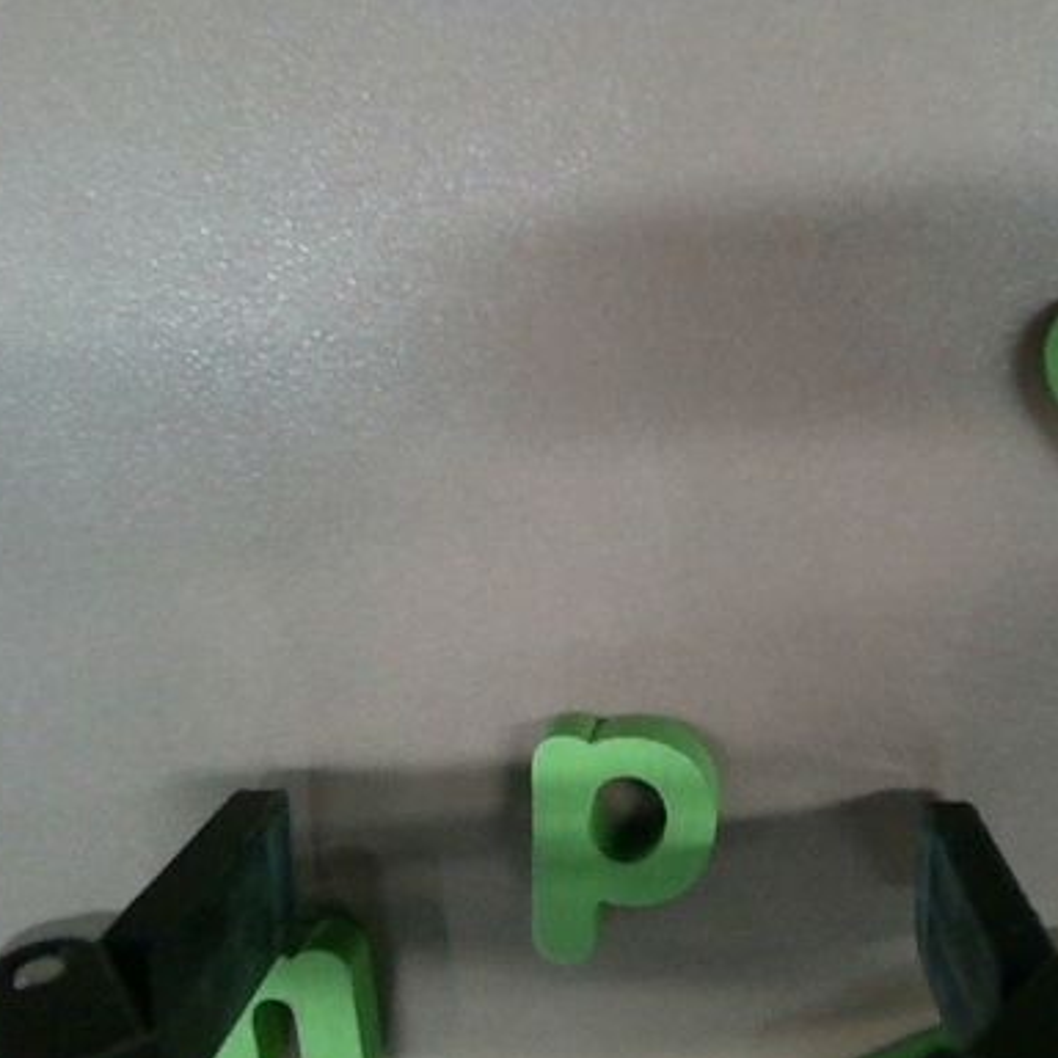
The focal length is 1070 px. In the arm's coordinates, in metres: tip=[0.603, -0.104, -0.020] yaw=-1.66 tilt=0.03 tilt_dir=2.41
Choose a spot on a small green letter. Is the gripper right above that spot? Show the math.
Small green letter: at (599, 861)
Where the gripper would land: (605, 851)
Offset right in the picture ≈ 0.001 m
Offset up in the picture ≈ 0.009 m
Picture right, in the arm's axes = (cos(yaw), sin(yaw)) = (cos(-1.66), sin(-1.66)) = (-0.089, -0.996)
Picture up, in the arm's axes = (-sin(yaw), cos(yaw)) = (0.996, -0.089)
Move = offset right * picture right + offset up * picture up = 0.001 * (-0.089, -0.996) + 0.009 * (0.996, -0.089) = (0.009, -0.002) m
Goal = tip + move = (0.603, -0.104) + (0.009, -0.002) = (0.612, -0.106) m
Distance to move = sqrt(0.009^2 + (-0.002)^2) = 0.009 m
Lined up (within 0.02 m)? 0.009 < 0.02, so yes
